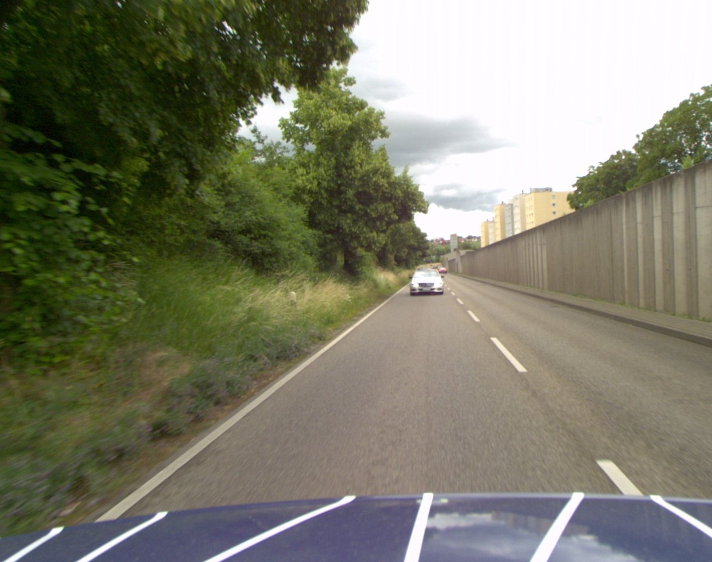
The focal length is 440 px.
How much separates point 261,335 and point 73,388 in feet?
9.68

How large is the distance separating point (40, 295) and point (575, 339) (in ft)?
29.1

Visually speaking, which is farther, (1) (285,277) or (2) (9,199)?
(1) (285,277)

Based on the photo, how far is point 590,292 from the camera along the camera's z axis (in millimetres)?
14792

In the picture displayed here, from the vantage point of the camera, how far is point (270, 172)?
18.0 metres

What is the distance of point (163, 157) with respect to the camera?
6485 mm

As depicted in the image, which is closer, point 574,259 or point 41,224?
point 41,224

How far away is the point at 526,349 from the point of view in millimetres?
8324

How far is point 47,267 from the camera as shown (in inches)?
213

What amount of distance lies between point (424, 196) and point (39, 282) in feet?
59.4

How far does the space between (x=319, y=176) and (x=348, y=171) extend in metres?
1.95

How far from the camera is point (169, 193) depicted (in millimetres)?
6344

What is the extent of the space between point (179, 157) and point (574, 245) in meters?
14.7

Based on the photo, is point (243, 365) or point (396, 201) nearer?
point (243, 365)

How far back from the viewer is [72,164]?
25.8 feet

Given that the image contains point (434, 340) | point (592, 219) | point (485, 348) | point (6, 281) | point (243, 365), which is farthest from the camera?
point (592, 219)

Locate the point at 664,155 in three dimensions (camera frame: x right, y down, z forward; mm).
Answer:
(40974, -16621, 52412)

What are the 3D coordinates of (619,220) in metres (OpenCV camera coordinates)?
(7.86, -1.79, 12.05)

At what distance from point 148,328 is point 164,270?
2.10 metres

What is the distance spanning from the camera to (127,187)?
25.5 ft

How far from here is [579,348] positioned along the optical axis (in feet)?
26.5

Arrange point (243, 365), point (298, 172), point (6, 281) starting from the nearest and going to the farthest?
1. point (6, 281)
2. point (243, 365)
3. point (298, 172)

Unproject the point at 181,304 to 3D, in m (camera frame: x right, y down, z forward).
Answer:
(-2.92, 0.40, 8.34)
